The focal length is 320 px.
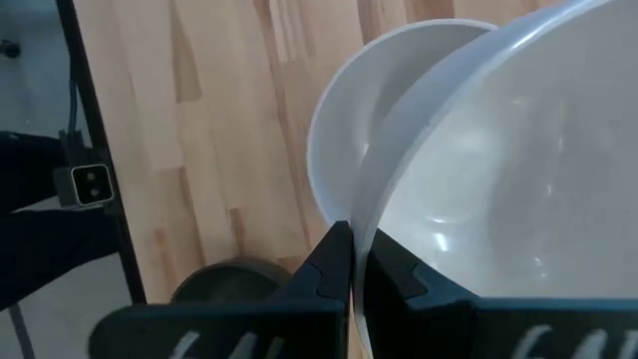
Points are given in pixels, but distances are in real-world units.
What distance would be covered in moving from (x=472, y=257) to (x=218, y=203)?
28.1cm

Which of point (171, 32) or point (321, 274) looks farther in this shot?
point (171, 32)

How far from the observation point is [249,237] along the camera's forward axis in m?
0.36

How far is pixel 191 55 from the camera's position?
334mm

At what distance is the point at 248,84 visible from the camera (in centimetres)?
32.8

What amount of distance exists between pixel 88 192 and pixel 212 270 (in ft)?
0.57

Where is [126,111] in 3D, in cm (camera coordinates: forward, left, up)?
(36.2, 22.5, 7.8)

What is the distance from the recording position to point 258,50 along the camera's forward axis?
1.050 ft

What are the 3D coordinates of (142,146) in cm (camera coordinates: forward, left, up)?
(36.3, 20.8, 3.9)

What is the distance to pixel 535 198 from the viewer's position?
142 millimetres

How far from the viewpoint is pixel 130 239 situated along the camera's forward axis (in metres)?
0.39

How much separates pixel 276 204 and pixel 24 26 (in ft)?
4.73

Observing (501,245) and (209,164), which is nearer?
(501,245)

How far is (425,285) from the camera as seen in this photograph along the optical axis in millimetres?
64

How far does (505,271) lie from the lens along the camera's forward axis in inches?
5.77

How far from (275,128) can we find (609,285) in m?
0.28
